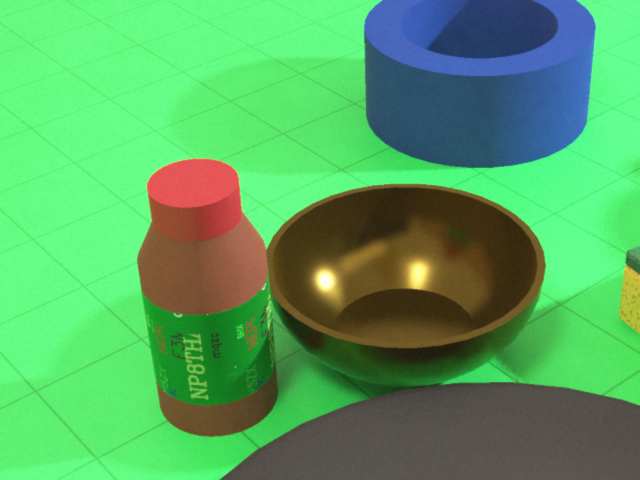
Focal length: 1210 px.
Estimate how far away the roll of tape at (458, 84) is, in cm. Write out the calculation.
Actual size ≈ 10.7 cm
Edges: (365, 84), (590, 84)
Apparent size = 590 - 365 = 225 px
Distance from the camera = focal length · actual size / apparent size = 1210 · 10.7 / 225 = 57.5 cm
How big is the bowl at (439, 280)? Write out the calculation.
Actual size ≈ 9.8 cm
Edges: (271, 297), (544, 271)
Apparent size = √((544 - 271)² + (297 - 271)²) = 274 px
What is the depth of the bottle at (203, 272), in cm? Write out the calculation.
Actual size ≈ 9.9 cm
Edges: (187, 159), (227, 434)
Apparent size = √((227 - 187)² + (434 - 159)²) = 278 px
Distance from the camera = focal length · actual size / apparent size = 1210 · 9.9 / 278 = 43.1 cm
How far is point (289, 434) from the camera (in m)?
0.39
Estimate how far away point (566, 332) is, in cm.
46.6
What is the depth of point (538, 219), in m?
0.53
